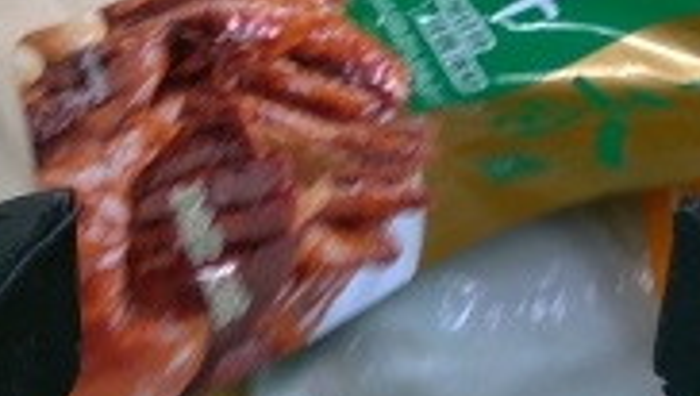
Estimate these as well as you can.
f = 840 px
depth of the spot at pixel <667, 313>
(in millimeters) about 98 millimeters
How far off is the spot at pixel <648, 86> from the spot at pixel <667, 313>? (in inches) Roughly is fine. about 5 inches
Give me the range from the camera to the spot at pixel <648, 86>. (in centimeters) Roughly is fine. about 20 centimeters
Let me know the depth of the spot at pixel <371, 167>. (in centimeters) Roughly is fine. about 19 centimeters
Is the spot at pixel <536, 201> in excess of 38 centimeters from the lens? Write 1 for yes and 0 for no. 0
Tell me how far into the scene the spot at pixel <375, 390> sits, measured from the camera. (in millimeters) about 156 millimeters
